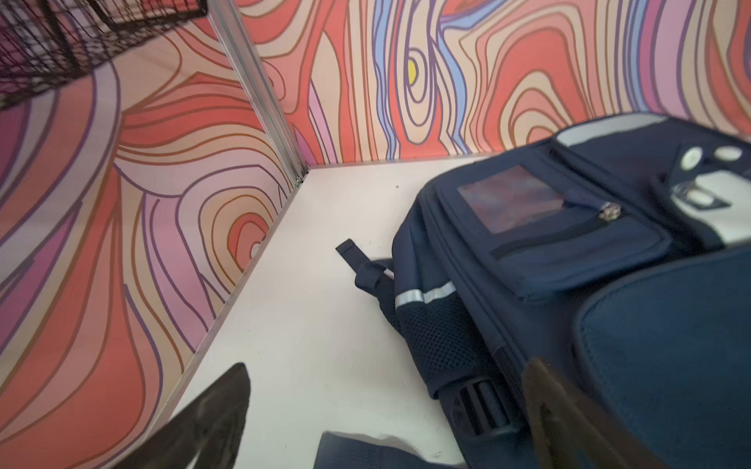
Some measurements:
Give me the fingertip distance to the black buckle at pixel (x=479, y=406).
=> About 12 cm straight-line.
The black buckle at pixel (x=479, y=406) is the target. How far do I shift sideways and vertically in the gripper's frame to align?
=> It's 7 cm to the right and 9 cm down in the gripper's frame.
